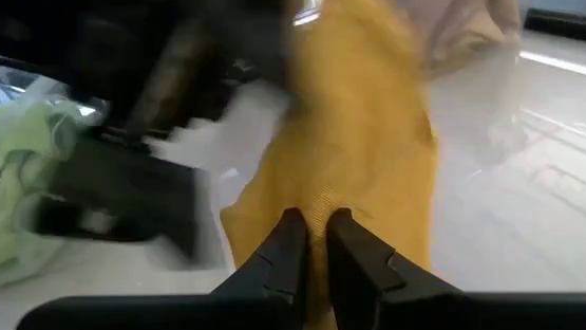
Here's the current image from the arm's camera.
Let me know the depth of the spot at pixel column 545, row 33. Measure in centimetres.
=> That's 41.5cm.
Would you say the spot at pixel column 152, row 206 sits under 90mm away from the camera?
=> Nope
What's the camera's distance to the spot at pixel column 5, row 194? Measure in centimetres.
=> 27.5cm, roughly.
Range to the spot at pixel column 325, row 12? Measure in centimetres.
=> Depth: 13.3cm.
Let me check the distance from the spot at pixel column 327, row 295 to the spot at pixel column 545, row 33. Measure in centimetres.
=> Roughly 47.6cm in a straight line.
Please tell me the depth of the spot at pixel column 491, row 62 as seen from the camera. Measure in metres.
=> It's 0.401m away.
